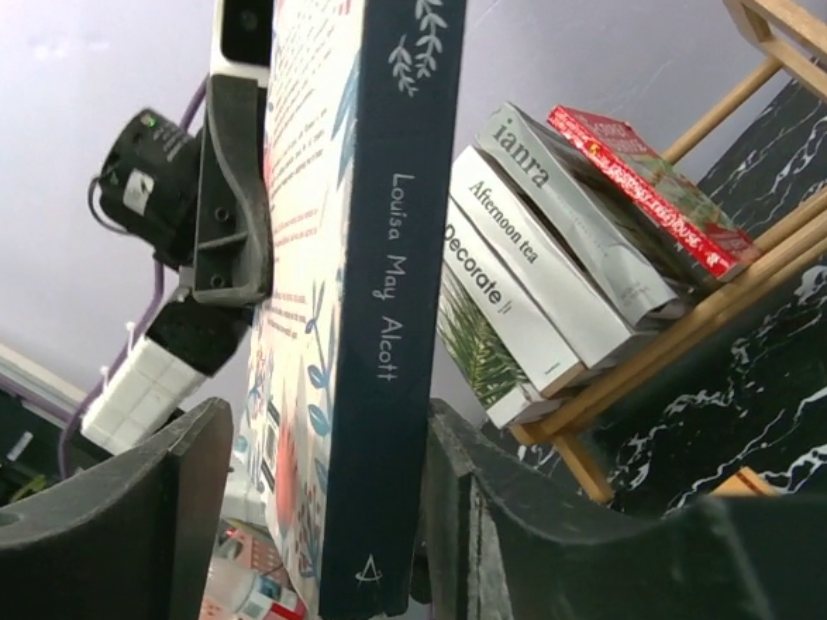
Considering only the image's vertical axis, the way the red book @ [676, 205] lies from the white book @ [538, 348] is up.
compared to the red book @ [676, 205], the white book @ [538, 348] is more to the left in this shot.
